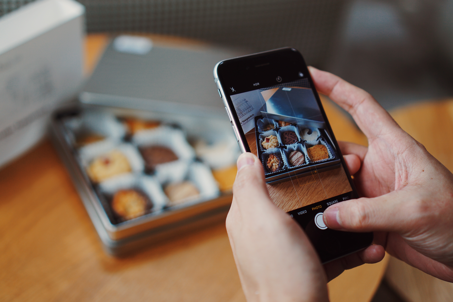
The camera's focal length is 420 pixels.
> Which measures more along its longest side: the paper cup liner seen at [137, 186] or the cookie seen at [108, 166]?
The paper cup liner
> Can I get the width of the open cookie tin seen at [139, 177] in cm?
17.1 centimeters
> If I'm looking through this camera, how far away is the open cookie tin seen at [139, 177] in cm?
37.5 centimeters
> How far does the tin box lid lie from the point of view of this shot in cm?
41.6 centimeters
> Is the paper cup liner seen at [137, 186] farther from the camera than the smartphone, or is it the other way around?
The paper cup liner
